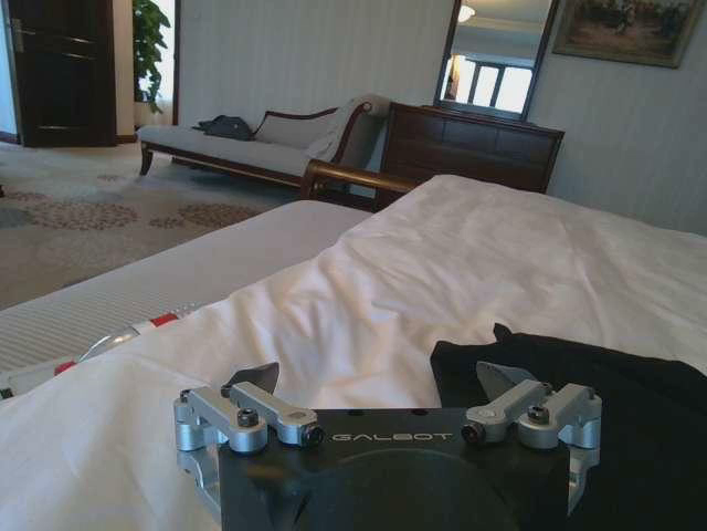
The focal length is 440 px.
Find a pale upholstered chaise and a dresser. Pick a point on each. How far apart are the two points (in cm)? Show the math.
Pale upholstered chaise: at (339, 135), depth ≈ 281.5 cm
Dresser: at (431, 141), depth ≈ 286.8 cm
Gap in the image plane ≈ 60.2 cm
Depth gap = 286.8 - 281.5 = 5.3 cm
Total distance = √(gap in the image plane² + depth gap²) = √(60.2² + 5.3²) = 60.4 cm
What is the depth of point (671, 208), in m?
2.944
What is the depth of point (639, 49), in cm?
274.5
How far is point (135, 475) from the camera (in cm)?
22.2
